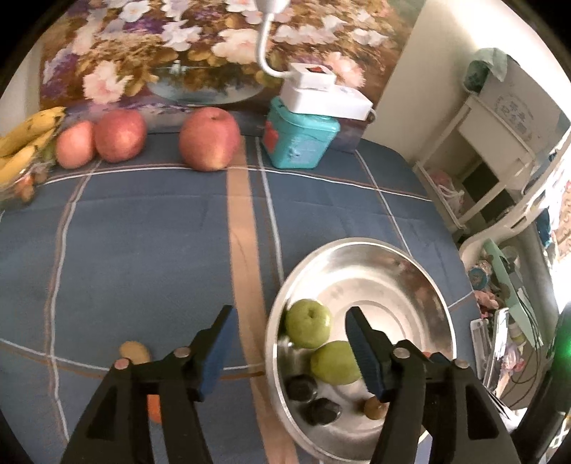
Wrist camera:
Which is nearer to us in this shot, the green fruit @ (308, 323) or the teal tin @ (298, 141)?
The green fruit
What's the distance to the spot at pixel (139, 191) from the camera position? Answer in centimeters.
19.7 centimetres
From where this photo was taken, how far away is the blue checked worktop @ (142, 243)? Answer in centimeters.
17.4 centimetres
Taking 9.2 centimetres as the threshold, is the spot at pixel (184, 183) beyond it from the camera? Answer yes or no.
Yes
